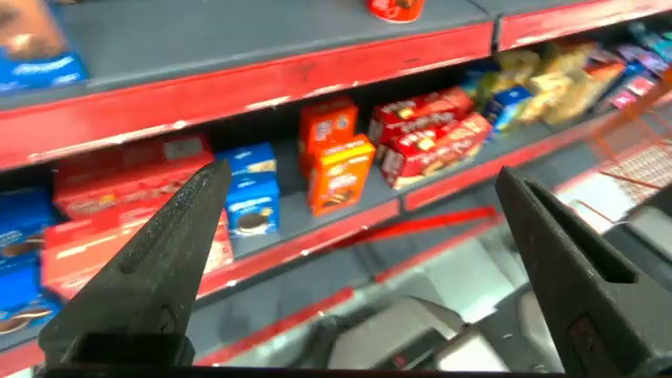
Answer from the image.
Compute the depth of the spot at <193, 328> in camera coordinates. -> 0.932 m
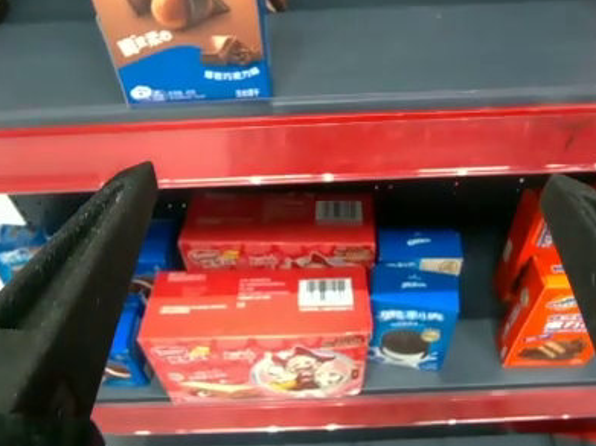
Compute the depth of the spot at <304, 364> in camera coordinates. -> 0.573 m
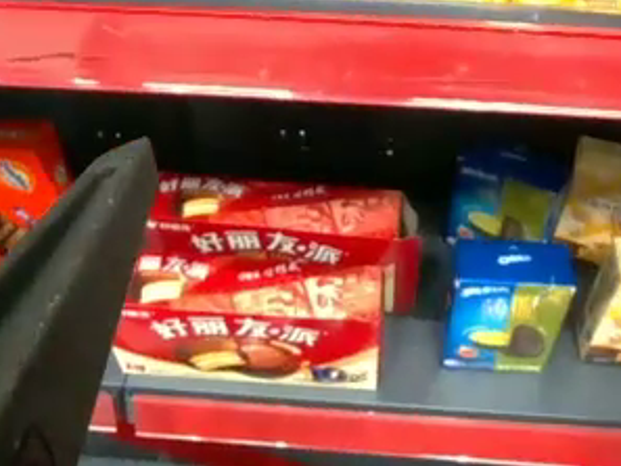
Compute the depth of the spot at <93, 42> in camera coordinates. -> 0.299 m
